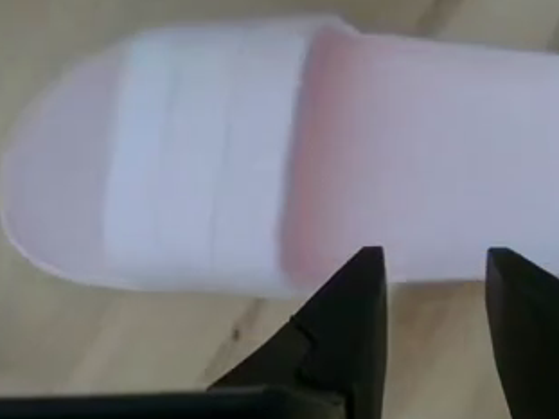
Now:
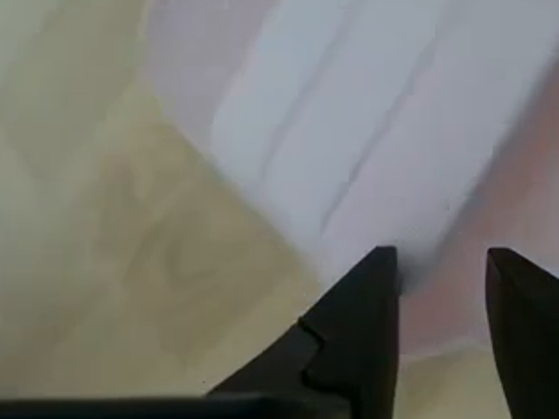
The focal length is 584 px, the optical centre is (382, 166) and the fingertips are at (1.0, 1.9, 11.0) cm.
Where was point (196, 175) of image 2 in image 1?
[3, 275]
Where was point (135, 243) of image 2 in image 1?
out of view
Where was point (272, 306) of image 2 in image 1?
[90, 367]
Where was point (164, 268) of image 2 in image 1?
out of view
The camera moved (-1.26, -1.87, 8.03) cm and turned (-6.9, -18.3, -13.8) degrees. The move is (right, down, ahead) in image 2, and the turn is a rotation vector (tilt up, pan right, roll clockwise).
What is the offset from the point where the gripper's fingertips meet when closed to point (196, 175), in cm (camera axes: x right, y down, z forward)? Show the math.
Match in image 1: (3, 275)
Lens distortion: small
Corrected for the turn = (3, 275) rotated by (6.9, 18.3, 13.8) degrees = (225, 134)
Parallax in y = 134 - 175 = -41 px
Pixels from centre = 134 - 166 = -32 px
Depth = (focal length · move down - pixels from centre · move ahead) / parallax = (584 · (-1.87) - (-32) · 8.03) / (-41) = (-1092.08 - (-256.96)) / (-41) = -835.12 / (-41) = 20.4 cm
Right of the camera = (x - centre x) · depth / focal length = (196 - 382) · 20.4 / 584 = -6.5 cm
Down from the camera = (y - centre y) · depth / focal length = (175 - 166) · 20.4 / 584 = 0.3 cm
Offset = (right, down, depth) - fingertips = (-6.5, 0.3, 20.4) - (1.0, 1.9, 11.0) = (-7.5, -1.6, 9.4) cm
Is that point where the fingertips would close? no
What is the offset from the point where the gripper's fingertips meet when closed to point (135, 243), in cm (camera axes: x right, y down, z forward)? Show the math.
Match in image 1: out of view, so can't triangulate
Estimated depth ≈ 21.1 cm
Right of the camera = (x - centre x) · depth / focal length = (135 - 382) · 21.1 / 584 = -8.9 cm
Down from the camera = (y - centre y) · depth / focal length = (243 - 166) · 21.1 / 584 = 2.8 cm
Offset = (right, down, depth) - fingertips = (-8.9, 2.8, 21.1) - (1.0, 1.9, 11.0) = (-9.9, 0.9, 10.1) cm
Is that point where the fingertips would close? no
